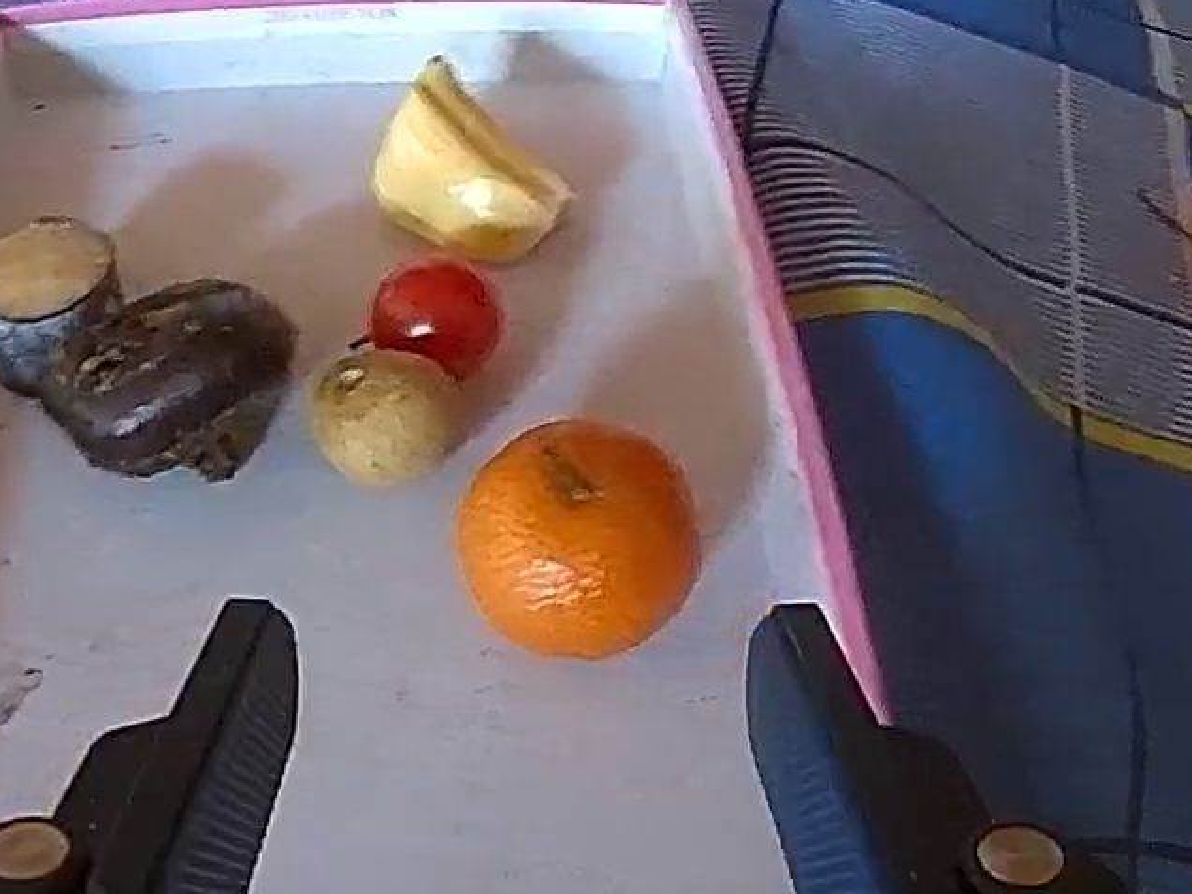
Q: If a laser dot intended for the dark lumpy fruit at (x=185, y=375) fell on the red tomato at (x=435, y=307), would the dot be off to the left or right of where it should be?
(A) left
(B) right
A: B
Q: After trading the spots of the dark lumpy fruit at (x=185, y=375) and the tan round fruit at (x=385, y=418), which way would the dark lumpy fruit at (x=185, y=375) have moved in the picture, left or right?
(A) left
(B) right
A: B
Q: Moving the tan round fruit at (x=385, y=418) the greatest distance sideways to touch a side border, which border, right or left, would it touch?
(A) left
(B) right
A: B
